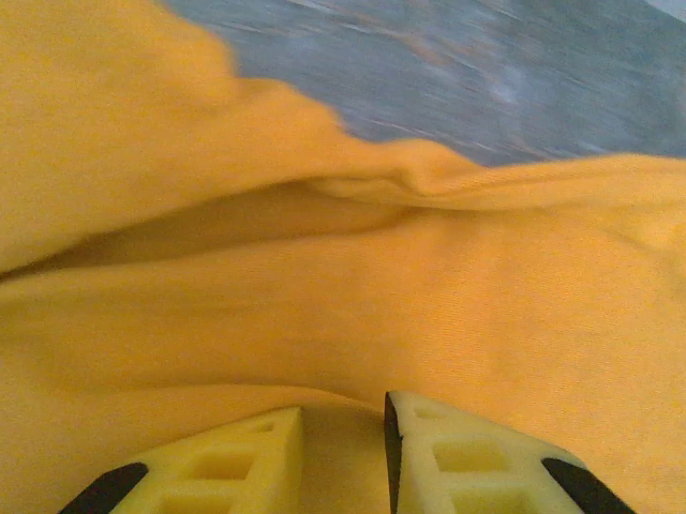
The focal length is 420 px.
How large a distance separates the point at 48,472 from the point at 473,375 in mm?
101

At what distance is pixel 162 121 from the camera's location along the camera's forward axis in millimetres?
95

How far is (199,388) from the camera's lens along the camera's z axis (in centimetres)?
9.7

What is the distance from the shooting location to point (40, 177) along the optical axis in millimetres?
88

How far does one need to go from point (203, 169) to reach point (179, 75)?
0.91 inches

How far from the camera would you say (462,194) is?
11.5 centimetres

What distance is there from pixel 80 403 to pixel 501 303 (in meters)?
0.106

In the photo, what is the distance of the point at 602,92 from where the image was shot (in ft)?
0.432

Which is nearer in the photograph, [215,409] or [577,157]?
[215,409]

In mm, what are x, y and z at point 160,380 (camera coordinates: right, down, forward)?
(-41, 28, 96)

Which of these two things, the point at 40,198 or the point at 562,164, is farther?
the point at 562,164

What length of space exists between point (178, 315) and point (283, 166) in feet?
0.141

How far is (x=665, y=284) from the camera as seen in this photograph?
131 millimetres

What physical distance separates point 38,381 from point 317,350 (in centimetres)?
6.1

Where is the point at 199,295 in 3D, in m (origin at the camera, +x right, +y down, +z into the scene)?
(-0.032, 0.009, 0.097)

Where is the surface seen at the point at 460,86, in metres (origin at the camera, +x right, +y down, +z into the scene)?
(0.034, -0.048, 0.117)

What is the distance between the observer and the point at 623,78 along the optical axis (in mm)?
134

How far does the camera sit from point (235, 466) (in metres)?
0.072

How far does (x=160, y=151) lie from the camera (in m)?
0.094

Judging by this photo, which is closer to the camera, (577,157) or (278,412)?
(278,412)

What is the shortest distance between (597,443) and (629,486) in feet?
0.055
